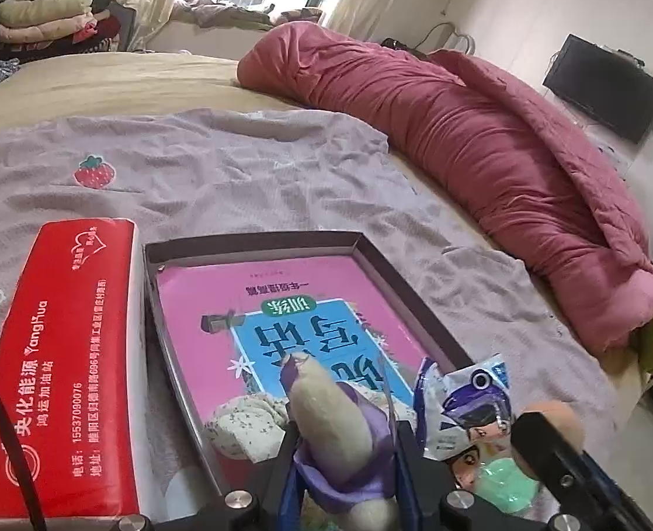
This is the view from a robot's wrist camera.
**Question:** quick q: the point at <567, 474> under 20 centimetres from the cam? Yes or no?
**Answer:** yes

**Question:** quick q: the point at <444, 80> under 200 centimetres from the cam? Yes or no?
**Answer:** yes

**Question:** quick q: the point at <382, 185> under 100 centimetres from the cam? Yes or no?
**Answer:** yes

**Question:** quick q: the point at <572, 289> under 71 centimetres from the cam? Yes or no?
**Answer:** yes

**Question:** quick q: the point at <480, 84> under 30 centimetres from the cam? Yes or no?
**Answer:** no

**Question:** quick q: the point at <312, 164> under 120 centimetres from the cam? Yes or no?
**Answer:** yes

